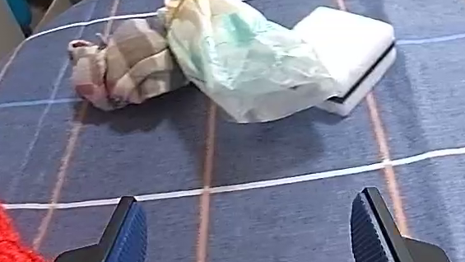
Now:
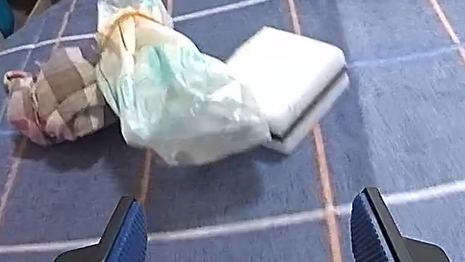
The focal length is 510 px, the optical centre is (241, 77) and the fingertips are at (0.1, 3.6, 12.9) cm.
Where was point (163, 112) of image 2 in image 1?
[244, 68]
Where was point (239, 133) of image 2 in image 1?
[309, 91]
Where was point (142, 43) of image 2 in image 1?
[217, 10]
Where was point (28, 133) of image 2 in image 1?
[92, 98]
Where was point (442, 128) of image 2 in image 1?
out of view
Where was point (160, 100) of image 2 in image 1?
[240, 58]
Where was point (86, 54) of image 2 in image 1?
[152, 25]
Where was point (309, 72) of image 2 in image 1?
[367, 43]
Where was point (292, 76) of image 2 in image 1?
[353, 44]
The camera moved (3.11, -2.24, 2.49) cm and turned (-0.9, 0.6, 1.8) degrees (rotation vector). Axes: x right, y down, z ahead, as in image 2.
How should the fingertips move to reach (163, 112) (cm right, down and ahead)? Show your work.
Same point in image 1: (244, 68)
Lens distortion: small
Corrected for the turn = (244, 68) rotated by (0.9, -0.6, -1.8) degrees = (238, 60)
Shift in x = 238 - 163 = 75 px
Pixels from centre = 238 - 241 = -3 px
Depth = (focal length * move right - pixels from centre * move ahead) / shift = (510 * 3.11 - (-3) * 2.49) / 75 = (1586.1 - (-7.47)) / 75 = 1593.57 / 75 = 21.2 cm
Right of the camera = (x - centre x) * depth / focal length = (163 - 241) * 21.2 / 510 = -3.2 cm
Down from the camera = (y - centre y) * depth / focal length = (112 - 77) * 21.2 / 510 = 1.5 cm
From the fingertips = (right, down, depth) - fingertips = (-3.2, 1.5, 21.2) - (0.1, 3.6, 12.9) = (-3.3, -2.1, 8.3) cm
Would the fingertips close on that exact spot? no
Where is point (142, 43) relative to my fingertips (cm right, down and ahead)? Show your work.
Same point in image 1: (217, 10)
Lens distortion: small
Corrected for the turn = (217, 10) rotated by (0.9, -0.6, -1.8) degrees = (209, 3)
Shift in x = 209 - 142 = 67 px
Pixels from centre = 209 - 241 = -32 px
Depth = (focal length * move right - pixels from centre * move ahead) / shift = (510 * 3.11 - (-32) * 2.49) / 67 = (1586.1 - (-79.68)) / 67 = 1665.78 / 67 = 24.9 cm
Right of the camera = (x - centre x) * depth / focal length = (142 - 241) * 24.9 / 510 = -4.8 cm
Down from the camera = (y - centre y) * depth / focal length = (43 - 77) * 24.9 / 510 = -1.7 cm
From the fingertips = (right, down, depth) - fingertips = (-4.8, -1.7, 24.9) - (0.1, 3.6, 12.9) = (-4.9, -5.3, 12.0) cm
Would the fingertips close on that exact spot? no
